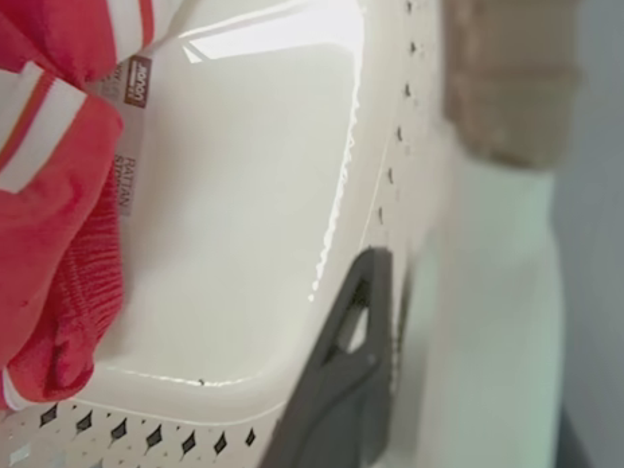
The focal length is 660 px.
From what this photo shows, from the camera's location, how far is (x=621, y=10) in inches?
16.87

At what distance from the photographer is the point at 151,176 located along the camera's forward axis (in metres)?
0.253

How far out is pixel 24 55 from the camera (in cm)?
21.4

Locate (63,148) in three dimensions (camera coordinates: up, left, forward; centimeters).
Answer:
(2.5, 7.1, 20.7)

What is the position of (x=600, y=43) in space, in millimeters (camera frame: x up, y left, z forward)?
(133, -198, 437)

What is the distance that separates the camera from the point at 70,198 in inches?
8.01

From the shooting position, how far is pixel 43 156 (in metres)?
0.203

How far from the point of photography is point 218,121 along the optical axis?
0.250 metres

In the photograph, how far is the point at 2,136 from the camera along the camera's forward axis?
0.199 meters

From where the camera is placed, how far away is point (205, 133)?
9.88 inches

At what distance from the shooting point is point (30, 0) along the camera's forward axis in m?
0.216
